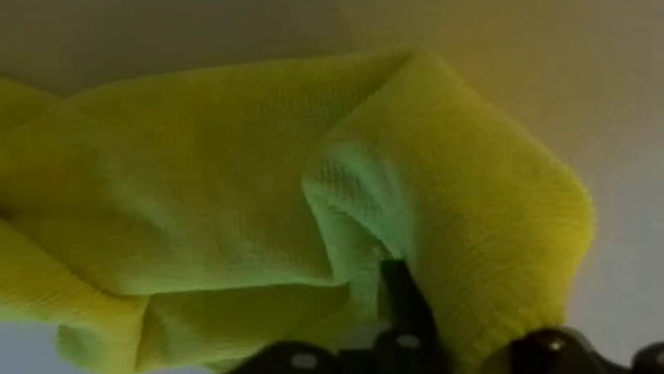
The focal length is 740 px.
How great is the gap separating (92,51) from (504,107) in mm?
125

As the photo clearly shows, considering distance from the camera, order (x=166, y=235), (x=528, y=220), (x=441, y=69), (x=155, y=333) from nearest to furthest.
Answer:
(x=528, y=220) < (x=441, y=69) < (x=166, y=235) < (x=155, y=333)

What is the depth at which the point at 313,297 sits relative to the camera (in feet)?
0.781

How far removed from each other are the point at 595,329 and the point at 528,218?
0.369 ft

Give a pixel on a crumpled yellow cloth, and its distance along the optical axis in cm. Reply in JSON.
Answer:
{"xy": [219, 185], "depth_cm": 21.3}

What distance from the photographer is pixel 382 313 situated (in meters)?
0.154

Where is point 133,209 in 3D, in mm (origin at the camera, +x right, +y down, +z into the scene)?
(-60, 7, 220)

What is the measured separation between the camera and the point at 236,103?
209mm

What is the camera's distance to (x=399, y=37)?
0.685 feet

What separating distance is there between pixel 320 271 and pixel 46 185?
0.089 m

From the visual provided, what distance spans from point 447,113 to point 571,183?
3.4 centimetres

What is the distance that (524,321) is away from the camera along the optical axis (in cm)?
13.5

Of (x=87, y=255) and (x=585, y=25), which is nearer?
(x=585, y=25)

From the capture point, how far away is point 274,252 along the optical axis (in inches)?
8.42

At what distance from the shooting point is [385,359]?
122 millimetres

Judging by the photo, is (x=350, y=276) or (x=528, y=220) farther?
(x=350, y=276)

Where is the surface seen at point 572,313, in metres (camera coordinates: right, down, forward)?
(0.078, 0.041, 0.244)

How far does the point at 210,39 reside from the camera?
0.218 metres
